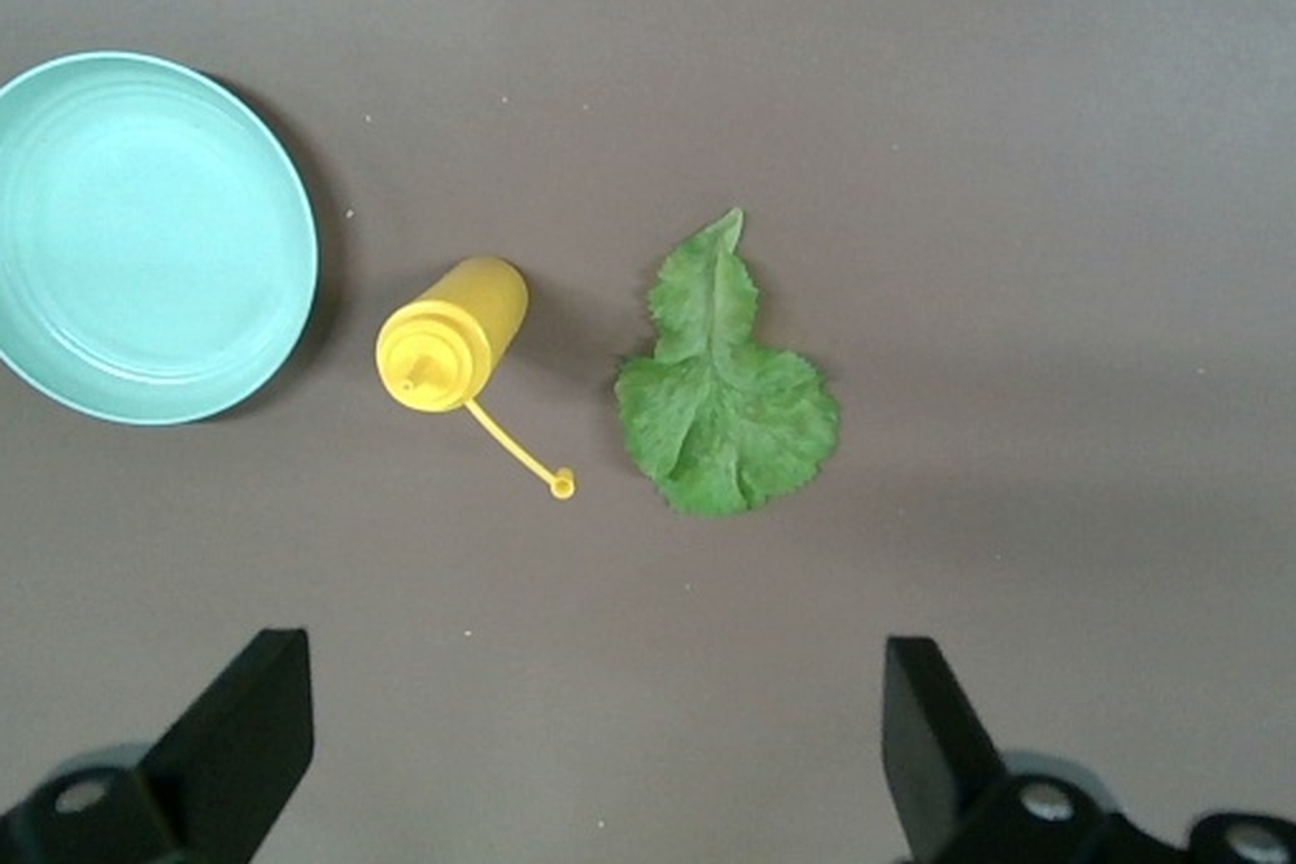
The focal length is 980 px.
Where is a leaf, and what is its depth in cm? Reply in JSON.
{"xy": [728, 418], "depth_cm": 54.0}
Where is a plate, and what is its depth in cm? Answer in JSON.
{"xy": [127, 216], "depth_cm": 52.9}
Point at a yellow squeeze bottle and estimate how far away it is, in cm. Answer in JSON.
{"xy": [443, 347], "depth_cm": 39.1}
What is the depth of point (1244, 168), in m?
0.520
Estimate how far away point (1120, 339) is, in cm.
54.0
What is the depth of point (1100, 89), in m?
0.513
